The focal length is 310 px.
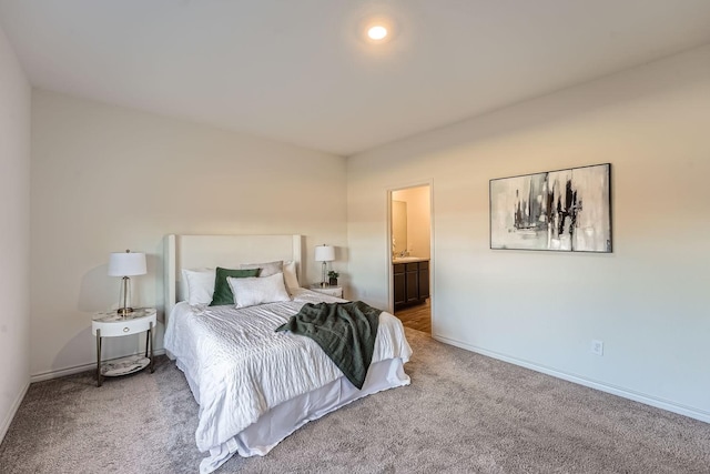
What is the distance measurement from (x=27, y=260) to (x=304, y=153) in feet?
10.8

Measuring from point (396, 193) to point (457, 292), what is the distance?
324 centimetres

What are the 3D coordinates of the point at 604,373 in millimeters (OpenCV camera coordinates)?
(2136, 1171, 2682)

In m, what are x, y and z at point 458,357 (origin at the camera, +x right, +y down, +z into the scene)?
(1.14, 1.33, 3.43)

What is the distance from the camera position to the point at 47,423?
7.26 feet

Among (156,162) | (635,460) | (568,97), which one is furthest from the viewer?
(156,162)

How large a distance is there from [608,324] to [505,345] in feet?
3.19

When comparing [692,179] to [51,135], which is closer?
[692,179]

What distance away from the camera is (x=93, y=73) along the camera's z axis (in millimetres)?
2619

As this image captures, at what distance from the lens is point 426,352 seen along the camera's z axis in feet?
11.7

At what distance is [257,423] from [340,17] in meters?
2.60

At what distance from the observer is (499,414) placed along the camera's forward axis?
7.68 feet

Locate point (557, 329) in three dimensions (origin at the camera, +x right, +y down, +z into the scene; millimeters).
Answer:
(1919, 873, 2963)

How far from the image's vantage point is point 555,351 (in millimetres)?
2979

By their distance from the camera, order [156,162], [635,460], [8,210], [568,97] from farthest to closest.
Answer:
[156,162], [568,97], [8,210], [635,460]

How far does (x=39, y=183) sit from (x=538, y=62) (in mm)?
4441

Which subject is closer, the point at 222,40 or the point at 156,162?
the point at 222,40

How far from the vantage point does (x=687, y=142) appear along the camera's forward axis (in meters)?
2.30

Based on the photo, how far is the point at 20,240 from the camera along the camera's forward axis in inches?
99.0

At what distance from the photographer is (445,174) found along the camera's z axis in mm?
3869

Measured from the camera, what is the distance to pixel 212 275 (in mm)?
3432

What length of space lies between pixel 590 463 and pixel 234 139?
14.8ft

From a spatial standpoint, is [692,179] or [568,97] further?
[568,97]
